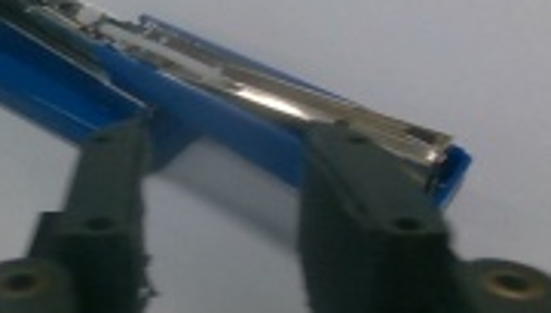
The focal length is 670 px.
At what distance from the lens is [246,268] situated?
0.189 metres

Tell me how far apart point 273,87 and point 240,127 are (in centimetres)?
1.5

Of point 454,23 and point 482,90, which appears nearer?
point 482,90

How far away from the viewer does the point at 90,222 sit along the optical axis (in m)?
0.075

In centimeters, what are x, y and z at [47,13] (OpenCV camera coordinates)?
(-7.9, -4.9, 22.0)

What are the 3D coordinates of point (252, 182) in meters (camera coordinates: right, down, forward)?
(-0.008, 0.008, 0.213)

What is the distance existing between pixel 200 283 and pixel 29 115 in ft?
0.294

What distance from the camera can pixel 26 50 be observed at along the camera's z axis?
226 mm

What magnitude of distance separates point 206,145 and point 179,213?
31 mm

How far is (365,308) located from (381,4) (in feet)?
0.784

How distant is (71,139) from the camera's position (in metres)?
0.216

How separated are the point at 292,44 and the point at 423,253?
203 millimetres

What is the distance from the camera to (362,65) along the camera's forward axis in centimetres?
26.5

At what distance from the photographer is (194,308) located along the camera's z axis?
0.177 metres

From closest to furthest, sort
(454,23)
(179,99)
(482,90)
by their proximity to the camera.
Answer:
(179,99)
(482,90)
(454,23)

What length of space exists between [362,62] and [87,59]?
10.9 centimetres

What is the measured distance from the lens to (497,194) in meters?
0.221

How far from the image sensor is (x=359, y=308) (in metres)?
0.079

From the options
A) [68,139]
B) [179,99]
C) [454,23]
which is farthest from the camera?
[454,23]

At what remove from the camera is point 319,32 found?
0.279m

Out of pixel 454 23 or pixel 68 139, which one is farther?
pixel 454 23

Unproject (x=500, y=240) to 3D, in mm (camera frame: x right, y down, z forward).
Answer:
(64, 24, 207)

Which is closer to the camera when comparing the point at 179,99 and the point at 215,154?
the point at 179,99
